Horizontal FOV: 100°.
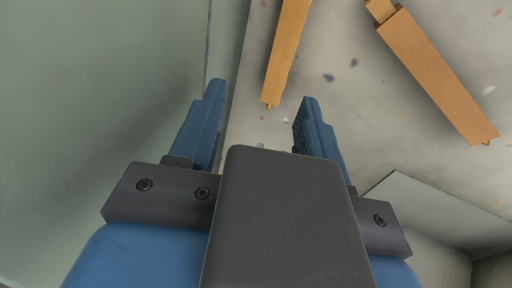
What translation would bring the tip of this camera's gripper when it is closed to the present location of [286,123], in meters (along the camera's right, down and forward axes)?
(0.033, 0.004, 0.104)

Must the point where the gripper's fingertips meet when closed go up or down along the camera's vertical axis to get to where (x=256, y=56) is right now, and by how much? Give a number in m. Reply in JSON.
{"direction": "up", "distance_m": 0.060}

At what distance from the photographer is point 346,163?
0.891ft

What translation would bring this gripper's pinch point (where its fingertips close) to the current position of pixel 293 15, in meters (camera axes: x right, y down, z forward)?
(0.025, -0.072, 0.014)

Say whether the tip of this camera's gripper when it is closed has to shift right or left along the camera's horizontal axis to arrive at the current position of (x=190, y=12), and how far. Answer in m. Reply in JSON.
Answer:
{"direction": "left", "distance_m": 0.040}

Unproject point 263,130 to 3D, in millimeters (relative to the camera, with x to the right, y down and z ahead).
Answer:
(10, -17, 277)

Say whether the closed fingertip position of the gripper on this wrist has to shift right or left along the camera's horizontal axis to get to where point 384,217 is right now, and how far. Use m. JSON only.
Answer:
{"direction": "right", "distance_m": 0.041}

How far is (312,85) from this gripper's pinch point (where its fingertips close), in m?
0.090

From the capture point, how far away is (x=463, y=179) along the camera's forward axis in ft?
0.781

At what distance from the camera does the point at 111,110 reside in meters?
0.090

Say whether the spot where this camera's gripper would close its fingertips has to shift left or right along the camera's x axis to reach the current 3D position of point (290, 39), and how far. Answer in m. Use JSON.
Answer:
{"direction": "right", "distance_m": 0.025}

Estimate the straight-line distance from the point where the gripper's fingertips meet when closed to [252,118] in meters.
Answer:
0.115

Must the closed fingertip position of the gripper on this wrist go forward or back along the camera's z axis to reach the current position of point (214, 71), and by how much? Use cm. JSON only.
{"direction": "forward", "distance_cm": 3.0}

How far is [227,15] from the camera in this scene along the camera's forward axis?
0.167 m

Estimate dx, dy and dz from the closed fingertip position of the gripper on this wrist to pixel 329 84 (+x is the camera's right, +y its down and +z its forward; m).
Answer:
(0.069, -0.031, 0.060)

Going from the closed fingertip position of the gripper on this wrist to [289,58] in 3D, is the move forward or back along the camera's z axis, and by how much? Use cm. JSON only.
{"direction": "forward", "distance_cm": 3.6}

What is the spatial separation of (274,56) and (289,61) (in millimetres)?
14

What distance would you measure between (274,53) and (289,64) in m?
0.017

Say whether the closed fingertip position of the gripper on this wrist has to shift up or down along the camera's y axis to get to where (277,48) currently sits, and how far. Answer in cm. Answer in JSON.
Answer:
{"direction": "up", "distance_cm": 5.5}

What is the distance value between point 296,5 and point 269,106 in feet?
0.319
